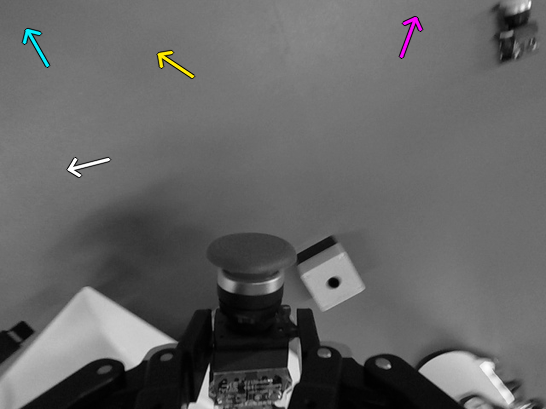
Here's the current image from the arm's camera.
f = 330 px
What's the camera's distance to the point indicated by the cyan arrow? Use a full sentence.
The point indicated by the cyan arrow lies at roughly 40 centimeters from the camera.
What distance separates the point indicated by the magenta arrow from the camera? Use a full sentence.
From where the picture was taken, the point indicated by the magenta arrow is about 44 centimeters away.
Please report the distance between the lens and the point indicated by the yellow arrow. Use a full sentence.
The camera sees the point indicated by the yellow arrow at a depth of 42 centimeters.
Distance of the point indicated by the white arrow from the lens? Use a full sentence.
The point indicated by the white arrow is at a depth of 46 centimeters.
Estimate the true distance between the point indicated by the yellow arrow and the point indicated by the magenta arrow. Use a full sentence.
Measured in 3D, the distance from the point indicated by the yellow arrow to the point indicated by the magenta arrow is 34 centimeters.
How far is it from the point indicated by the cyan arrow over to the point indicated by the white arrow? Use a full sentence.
The distance from the point indicated by the cyan arrow to the point indicated by the white arrow is 17 centimeters.
